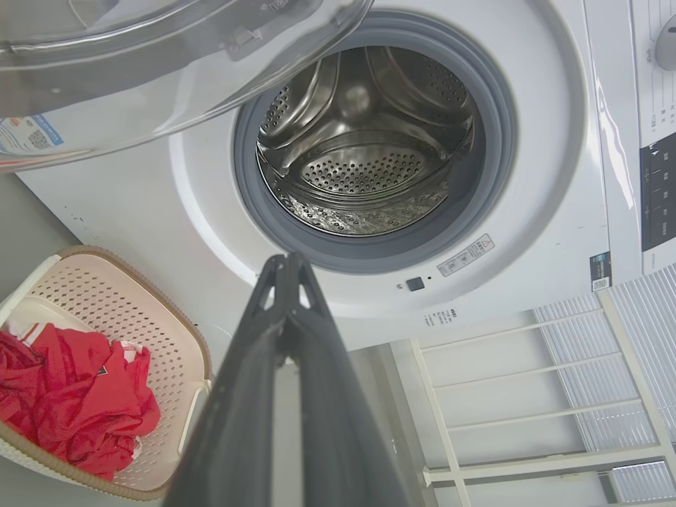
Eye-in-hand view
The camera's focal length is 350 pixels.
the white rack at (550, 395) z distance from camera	60.2 inches.
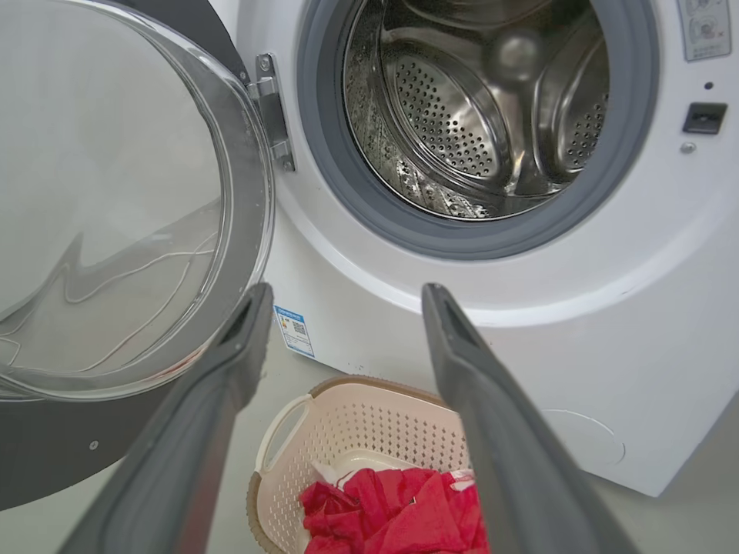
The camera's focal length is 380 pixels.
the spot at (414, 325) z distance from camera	21.1 inches.
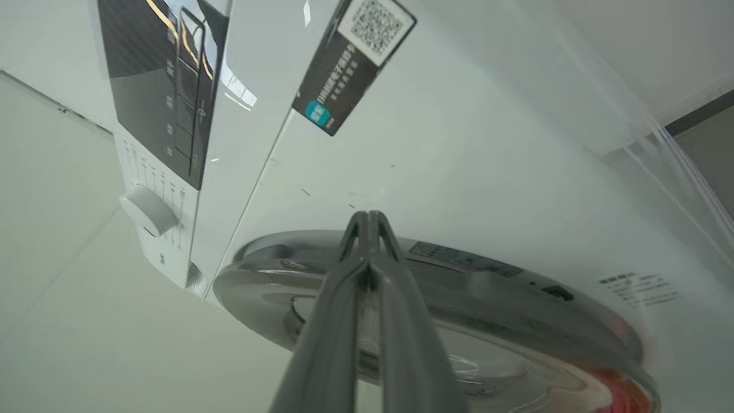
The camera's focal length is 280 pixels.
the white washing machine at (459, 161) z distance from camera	6.0 inches.
